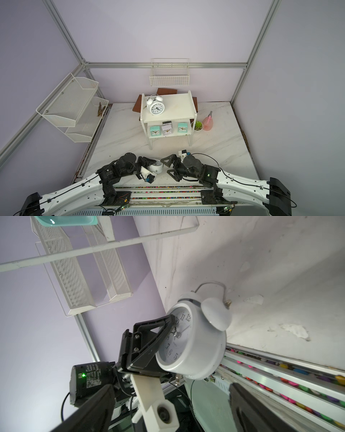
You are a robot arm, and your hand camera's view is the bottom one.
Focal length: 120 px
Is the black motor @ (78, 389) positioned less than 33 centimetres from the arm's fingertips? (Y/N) Y.
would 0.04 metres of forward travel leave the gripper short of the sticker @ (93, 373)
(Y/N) Y.
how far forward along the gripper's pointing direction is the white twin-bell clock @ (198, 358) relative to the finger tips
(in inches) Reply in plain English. The axial distance from the jaws to the white twin-bell clock @ (198, 358) is 1.2 inches.
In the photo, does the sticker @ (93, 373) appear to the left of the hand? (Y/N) Y.
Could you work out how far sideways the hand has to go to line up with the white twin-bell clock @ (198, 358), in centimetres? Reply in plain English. In the left-right direction, the white twin-bell clock @ (198, 358) is displaced from the claw by 2.7 centimetres right.
